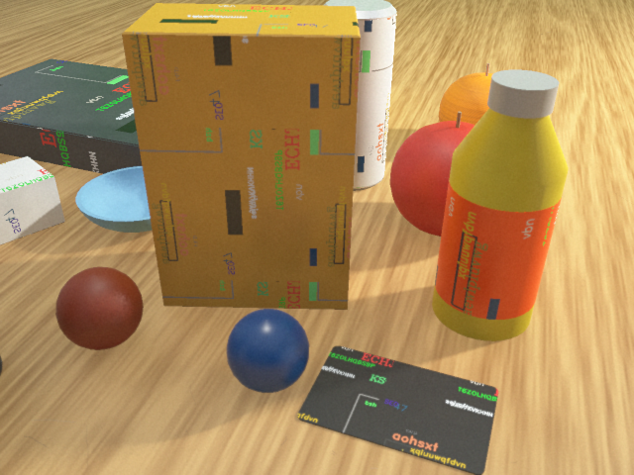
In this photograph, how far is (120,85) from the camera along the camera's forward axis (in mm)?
588

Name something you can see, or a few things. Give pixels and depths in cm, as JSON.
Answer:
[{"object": "ball", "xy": [99, 308], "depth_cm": 29.9}, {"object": "box", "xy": [248, 150], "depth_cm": 30.2}, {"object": "bottle", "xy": [500, 211], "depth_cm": 29.1}, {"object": "card", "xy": [403, 408], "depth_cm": 29.1}]

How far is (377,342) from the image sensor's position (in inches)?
13.03

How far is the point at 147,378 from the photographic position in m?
0.307

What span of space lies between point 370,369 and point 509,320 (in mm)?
79

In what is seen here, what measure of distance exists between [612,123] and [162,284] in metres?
0.477

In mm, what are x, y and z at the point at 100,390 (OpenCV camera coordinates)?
(-105, 74, 300)

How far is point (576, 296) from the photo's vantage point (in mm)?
368

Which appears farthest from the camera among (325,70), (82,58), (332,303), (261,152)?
(82,58)

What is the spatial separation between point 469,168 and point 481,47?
0.601 metres

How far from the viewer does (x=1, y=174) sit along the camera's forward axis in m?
0.414

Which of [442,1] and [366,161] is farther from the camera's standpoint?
[442,1]

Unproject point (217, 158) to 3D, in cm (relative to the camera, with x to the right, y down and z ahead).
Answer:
(-4.9, -3.9, 30.4)

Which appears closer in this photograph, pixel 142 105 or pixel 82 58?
pixel 142 105

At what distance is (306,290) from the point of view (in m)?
0.347

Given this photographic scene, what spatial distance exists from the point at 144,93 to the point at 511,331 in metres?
0.224

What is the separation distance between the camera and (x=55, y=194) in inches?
16.54

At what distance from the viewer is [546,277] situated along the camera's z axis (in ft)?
1.258
